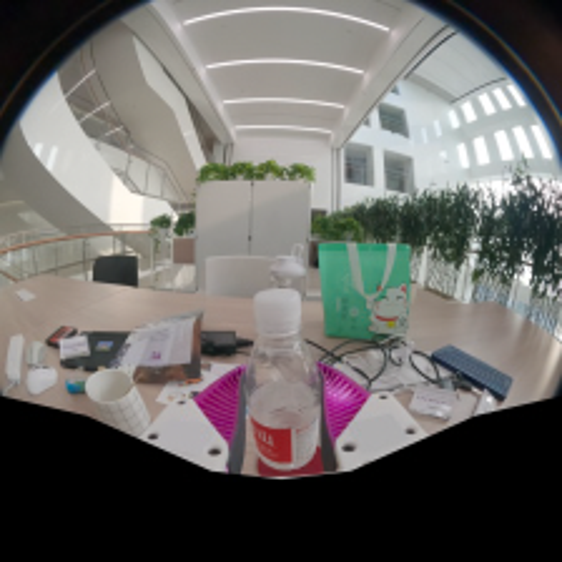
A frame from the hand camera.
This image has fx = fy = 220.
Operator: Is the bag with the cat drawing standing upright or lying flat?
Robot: Standing upright
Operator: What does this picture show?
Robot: A clear plastic bottle with a white cap sits between your magenta gripper fingers, in front of a cluttered wooden table in a bright indoor space.
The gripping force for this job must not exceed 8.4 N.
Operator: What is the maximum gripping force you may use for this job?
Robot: The maximum gripping force is 8.4 N.
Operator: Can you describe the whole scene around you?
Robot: You are at a light wooden table in a bright, white, modern building, with a clear bottle between your magenta fingers. The table holds a green bag with a cat drawing, a patterned white cup, black cables and assorted small items. Behind it are chairs, white cabinets topped with plants, and a row of tall greenery on the right.
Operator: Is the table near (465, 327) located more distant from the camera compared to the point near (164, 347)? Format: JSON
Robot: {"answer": true}
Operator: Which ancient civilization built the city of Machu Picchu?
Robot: The Inca
